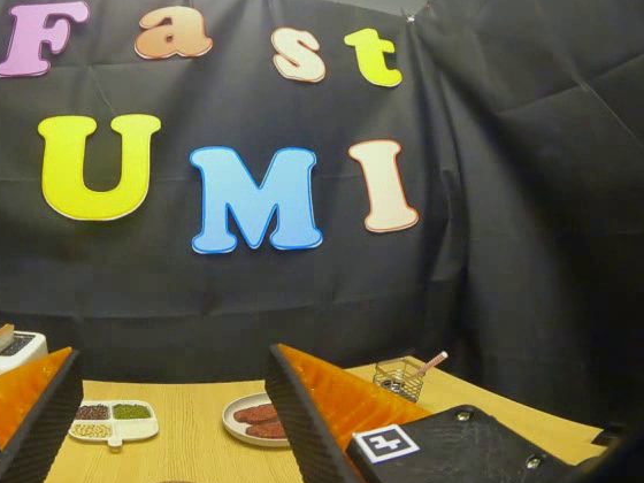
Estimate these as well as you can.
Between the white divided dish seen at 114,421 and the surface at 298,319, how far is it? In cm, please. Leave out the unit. 51.6
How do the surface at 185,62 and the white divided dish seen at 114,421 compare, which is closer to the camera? white divided dish seen at 114,421
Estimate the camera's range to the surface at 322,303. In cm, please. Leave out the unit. 94.2
